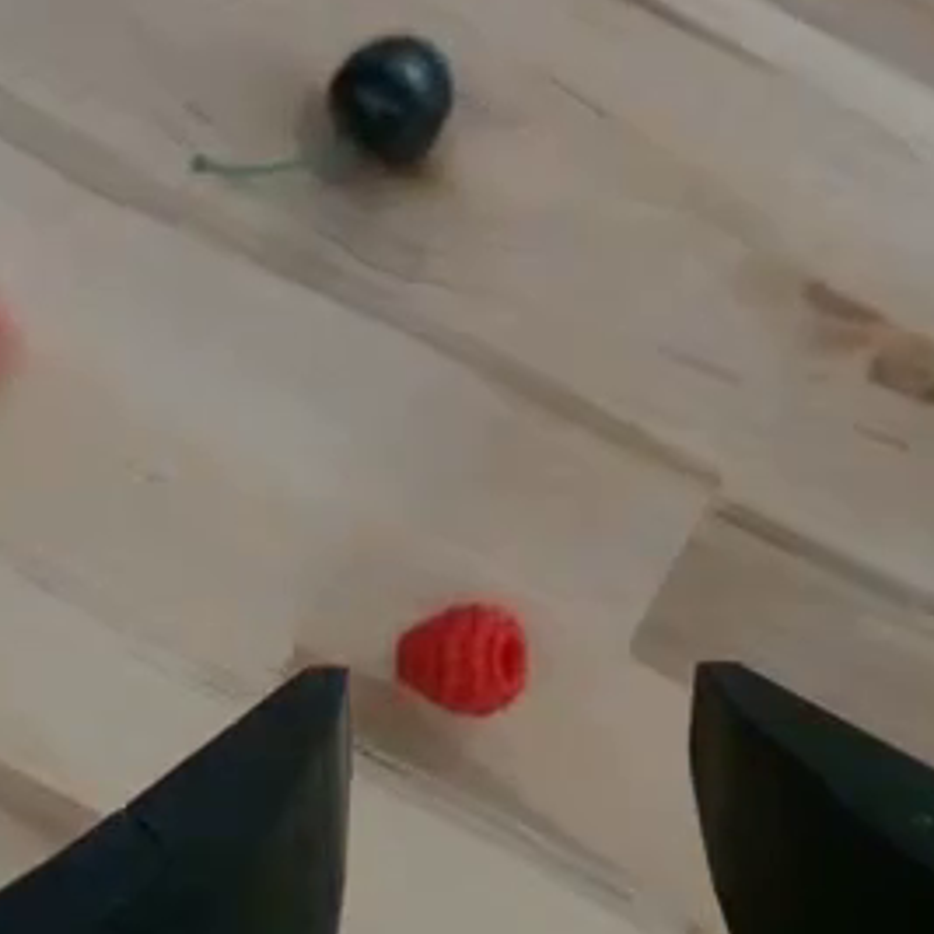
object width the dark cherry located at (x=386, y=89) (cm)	2.2
